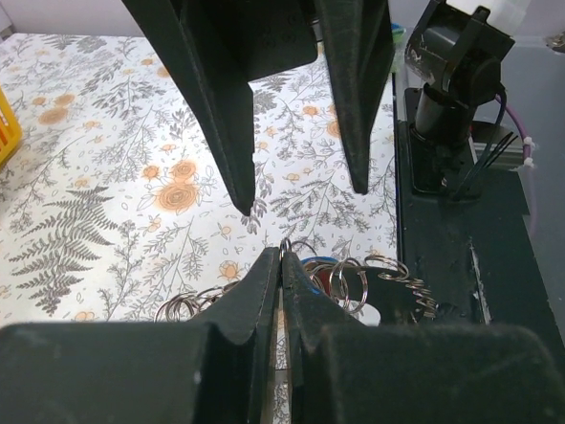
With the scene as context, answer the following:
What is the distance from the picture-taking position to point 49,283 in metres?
0.346

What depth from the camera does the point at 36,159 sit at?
0.465 metres

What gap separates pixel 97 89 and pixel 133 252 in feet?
1.079

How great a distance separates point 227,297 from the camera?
94mm

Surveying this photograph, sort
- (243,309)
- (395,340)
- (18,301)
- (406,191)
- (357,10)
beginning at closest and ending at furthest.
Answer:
(395,340) → (243,309) → (357,10) → (18,301) → (406,191)

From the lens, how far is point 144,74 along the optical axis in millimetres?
590

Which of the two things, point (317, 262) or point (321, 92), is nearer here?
point (317, 262)

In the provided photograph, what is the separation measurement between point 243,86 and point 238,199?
6.0cm

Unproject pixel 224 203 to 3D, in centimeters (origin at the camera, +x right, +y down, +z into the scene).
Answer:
(-6.2, -0.9, 40.2)

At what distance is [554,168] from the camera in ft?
1.358

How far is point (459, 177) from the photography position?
1.316ft

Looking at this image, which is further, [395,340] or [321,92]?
[321,92]

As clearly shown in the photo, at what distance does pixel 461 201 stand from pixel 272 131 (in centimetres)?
23.6

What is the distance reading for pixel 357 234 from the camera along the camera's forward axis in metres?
0.367

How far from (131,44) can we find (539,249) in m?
0.681

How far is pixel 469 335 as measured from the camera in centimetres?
3.3

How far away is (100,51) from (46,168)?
302mm

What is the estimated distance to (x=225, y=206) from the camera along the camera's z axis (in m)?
0.399

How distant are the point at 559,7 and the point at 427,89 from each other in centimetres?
36.1

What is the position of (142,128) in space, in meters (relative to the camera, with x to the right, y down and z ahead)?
(-0.184, -0.110, 0.496)

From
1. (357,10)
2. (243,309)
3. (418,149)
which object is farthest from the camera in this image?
(418,149)

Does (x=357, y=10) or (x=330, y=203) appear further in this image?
(x=330, y=203)

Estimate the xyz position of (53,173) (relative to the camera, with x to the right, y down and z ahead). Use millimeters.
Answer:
(-274, -46, 446)
